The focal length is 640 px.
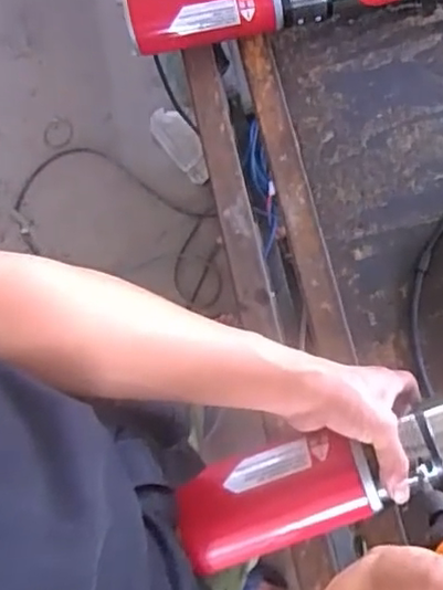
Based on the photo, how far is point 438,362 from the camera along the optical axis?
2.059 feet

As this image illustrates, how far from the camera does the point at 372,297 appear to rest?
64.1 cm

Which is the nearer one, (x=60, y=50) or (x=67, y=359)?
(x=67, y=359)

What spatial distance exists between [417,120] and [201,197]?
3.037ft

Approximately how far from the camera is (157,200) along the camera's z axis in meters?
1.590

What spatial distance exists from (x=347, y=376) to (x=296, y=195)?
22.4 centimetres

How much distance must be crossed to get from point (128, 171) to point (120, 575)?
1.303 meters

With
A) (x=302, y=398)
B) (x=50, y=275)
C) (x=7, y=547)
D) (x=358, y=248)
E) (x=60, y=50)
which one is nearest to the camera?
(x=7, y=547)

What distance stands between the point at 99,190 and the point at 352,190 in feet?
3.542

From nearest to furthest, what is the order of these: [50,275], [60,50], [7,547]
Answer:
[7,547], [50,275], [60,50]

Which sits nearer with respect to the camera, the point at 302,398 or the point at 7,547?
the point at 7,547

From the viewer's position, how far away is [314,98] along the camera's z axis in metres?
0.687

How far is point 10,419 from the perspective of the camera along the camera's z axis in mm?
368

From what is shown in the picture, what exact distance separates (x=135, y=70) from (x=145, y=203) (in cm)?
33.1

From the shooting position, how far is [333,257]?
25.81 inches

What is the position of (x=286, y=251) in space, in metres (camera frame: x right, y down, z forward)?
(0.138, -0.096, 1.345)

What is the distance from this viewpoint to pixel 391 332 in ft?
2.085

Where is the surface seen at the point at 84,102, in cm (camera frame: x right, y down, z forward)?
(-34.5, -49.3, 162.2)

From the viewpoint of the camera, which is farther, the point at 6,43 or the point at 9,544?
the point at 6,43

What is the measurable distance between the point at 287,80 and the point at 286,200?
143mm

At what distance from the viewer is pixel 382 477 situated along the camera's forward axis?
52.1 centimetres

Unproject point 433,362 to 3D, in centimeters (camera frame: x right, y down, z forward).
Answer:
(20.7, 6.4, 62.9)

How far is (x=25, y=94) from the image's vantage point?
1.657 metres
